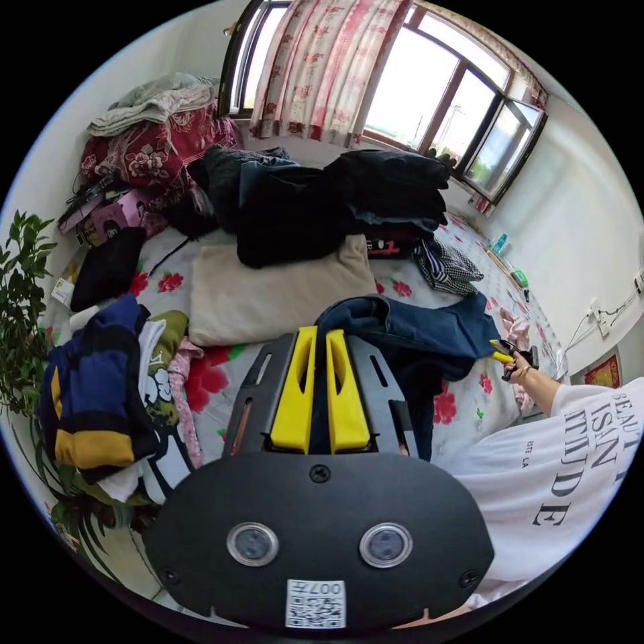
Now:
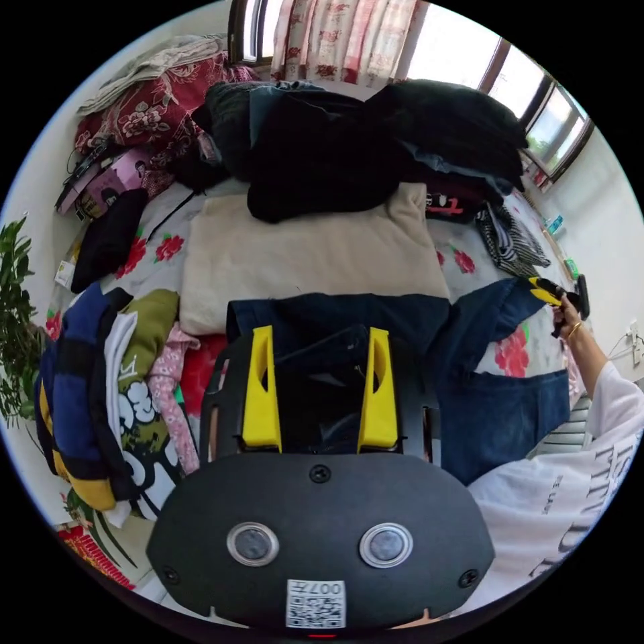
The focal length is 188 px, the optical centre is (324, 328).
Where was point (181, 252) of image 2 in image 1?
[182, 286]
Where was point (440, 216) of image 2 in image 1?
[381, 256]
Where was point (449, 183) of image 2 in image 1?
[384, 230]
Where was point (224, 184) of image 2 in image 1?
[213, 233]
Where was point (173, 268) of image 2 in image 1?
[176, 298]
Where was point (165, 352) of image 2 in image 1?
[177, 356]
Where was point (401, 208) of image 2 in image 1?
[347, 254]
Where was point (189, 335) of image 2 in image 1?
[196, 345]
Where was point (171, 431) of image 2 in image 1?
[180, 417]
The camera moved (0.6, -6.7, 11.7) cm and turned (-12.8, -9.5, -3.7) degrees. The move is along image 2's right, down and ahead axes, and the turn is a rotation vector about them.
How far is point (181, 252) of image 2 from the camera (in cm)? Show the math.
Match in image 1: (182, 286)
Lens distortion: too large to triangulate
Depth ≈ 31.3 cm
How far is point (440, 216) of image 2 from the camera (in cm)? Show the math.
Match in image 1: (381, 256)
Lens distortion: too large to triangulate
Depth ≈ 40.8 cm
